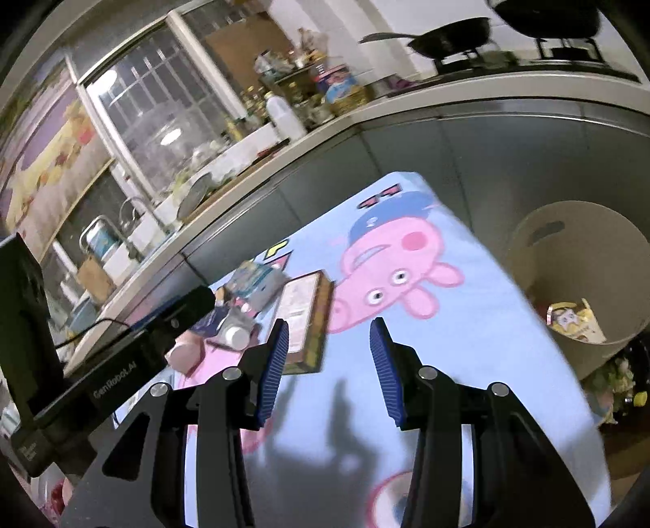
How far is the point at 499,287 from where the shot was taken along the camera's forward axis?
0.17m

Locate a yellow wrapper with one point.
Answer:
(573,321)

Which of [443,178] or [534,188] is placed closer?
[534,188]

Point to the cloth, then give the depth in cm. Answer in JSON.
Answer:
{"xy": [467, 325], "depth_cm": 17.4}

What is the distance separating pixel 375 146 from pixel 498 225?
507mm

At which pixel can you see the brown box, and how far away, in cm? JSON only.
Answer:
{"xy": [305, 317], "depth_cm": 25.1}

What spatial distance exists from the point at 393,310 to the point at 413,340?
41mm

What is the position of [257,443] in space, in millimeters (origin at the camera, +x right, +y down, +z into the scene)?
(-67, 172, 190)

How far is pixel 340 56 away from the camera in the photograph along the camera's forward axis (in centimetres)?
89.6

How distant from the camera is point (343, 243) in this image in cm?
36.0

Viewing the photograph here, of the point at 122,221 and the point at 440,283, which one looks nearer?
the point at 440,283

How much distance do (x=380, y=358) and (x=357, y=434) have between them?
11.1 cm

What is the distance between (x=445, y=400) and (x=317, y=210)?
2.791ft

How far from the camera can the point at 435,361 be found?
0.17m

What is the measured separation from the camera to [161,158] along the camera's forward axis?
1.14 metres

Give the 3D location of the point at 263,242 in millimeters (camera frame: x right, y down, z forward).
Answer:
(-216, -79, 832)

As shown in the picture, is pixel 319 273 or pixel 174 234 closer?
pixel 319 273

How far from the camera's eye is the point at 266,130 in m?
1.13

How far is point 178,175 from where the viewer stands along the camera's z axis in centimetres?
111.9

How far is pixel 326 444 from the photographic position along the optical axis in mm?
164

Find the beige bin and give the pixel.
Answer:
(577, 280)
